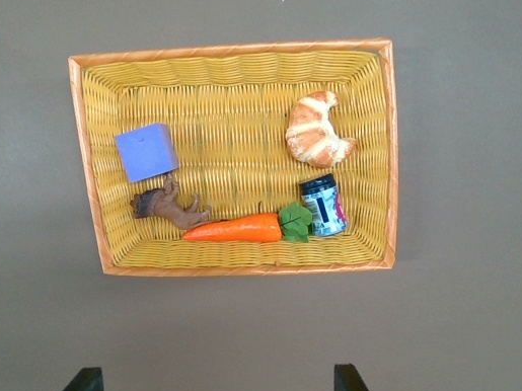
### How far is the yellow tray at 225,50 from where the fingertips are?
39.8 centimetres

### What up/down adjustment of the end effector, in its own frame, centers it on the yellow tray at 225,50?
23.3 centimetres up

